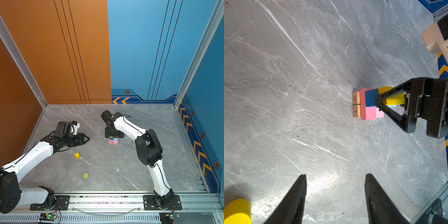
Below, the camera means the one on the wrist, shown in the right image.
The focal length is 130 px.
nearest fingertip candidate the yellow brick at column 394, row 99 vs the yellow cylinder at column 236, row 211: yellow cylinder
